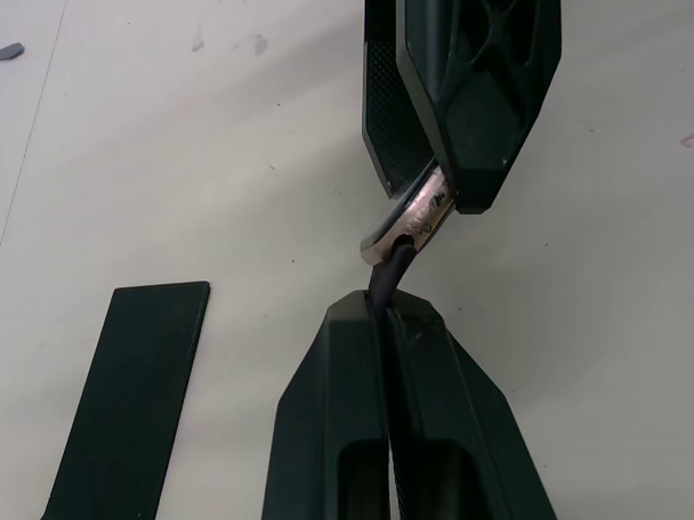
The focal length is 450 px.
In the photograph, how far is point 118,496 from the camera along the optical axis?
0.583ft

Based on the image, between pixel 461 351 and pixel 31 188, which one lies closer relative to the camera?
pixel 461 351

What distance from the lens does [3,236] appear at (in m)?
0.314

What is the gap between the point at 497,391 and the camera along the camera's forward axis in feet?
0.220

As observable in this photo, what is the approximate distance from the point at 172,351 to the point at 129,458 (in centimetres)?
4.7

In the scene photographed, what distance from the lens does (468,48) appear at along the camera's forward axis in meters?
0.077

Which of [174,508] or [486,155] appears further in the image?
[174,508]

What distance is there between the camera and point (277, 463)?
5.8 centimetres

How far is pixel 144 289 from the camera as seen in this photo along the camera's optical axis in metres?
0.226

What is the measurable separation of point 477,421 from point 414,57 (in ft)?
0.198

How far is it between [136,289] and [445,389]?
206mm

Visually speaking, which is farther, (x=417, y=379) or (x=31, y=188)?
(x=31, y=188)

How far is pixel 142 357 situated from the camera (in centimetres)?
20.6

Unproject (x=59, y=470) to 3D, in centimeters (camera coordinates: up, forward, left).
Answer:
(-9.5, 19.8, 13.0)

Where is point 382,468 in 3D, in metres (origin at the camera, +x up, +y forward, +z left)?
(-0.027, 0.059, -0.005)

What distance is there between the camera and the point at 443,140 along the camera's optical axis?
0.265ft

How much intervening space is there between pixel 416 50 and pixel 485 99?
0.049 feet

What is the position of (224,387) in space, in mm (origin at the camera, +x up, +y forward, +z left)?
(-52, 182, 51)

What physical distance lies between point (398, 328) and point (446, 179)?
0.102 ft

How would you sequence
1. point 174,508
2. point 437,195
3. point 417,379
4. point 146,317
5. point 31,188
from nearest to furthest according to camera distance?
point 417,379, point 437,195, point 174,508, point 146,317, point 31,188

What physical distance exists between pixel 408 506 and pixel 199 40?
1.097 feet

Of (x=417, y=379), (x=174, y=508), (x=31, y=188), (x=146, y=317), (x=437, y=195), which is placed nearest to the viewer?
(x=417, y=379)

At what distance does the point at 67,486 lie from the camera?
191 mm
